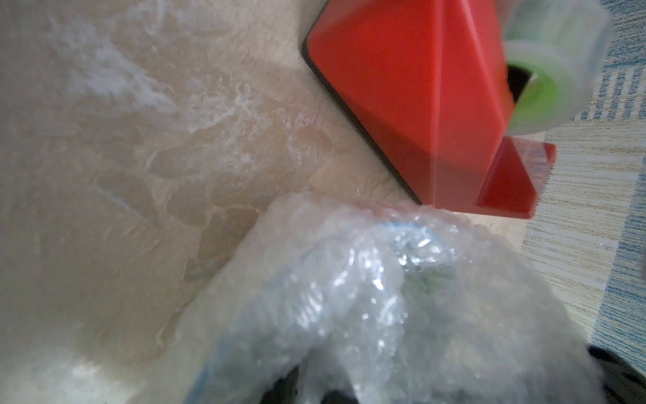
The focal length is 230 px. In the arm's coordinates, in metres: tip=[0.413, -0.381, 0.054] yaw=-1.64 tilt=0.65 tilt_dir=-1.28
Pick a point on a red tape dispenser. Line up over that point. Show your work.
Red tape dispenser: at (407, 59)
Where the gripper would land: (279, 285)
Offset right in the picture ≈ 0.033 m
Offset up in the picture ≈ 0.097 m
Picture right, in the arm's axes = (cos(yaw), sin(yaw)) = (cos(-1.64), sin(-1.64)) = (-0.069, -0.998)
Picture up, in the arm's axes = (-sin(yaw), cos(yaw)) = (0.998, -0.069)
Move = offset right × picture right + offset up × picture up = 0.033 × (-0.069, -0.998) + 0.097 × (0.998, -0.069) = (0.095, -0.040) m
Target = tip + move = (0.413, -0.381) + (0.095, -0.040) = (0.508, -0.421) m
Distance to move = √(0.095² + (-0.040)²) = 0.103 m
Lined up before the move (within 0.02 m)? 0.103 ≥ 0.02, so no
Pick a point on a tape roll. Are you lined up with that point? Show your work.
Tape roll: at (557, 35)
Where the gripper would land: (279, 285)
Offset right in the picture ≈ 0.062 m
Offset up in the picture ≈ 0.101 m
Picture right, in the arm's axes = (cos(yaw), sin(yaw)) = (cos(-1.64), sin(-1.64)) = (-0.069, -0.998)
Picture up, in the arm's axes = (-sin(yaw), cos(yaw)) = (0.998, -0.069)
Move = offset right × picture right + offset up × picture up = 0.062 × (-0.069, -0.998) + 0.101 × (0.998, -0.069) = (0.097, -0.069) m
Target = tip + move = (0.413, -0.381) + (0.097, -0.069) = (0.510, -0.450) m
Distance to move = √(0.097² + (-0.069)²) = 0.119 m
Lined up (within 0.02 m)? 0.119 ≥ 0.02, so no
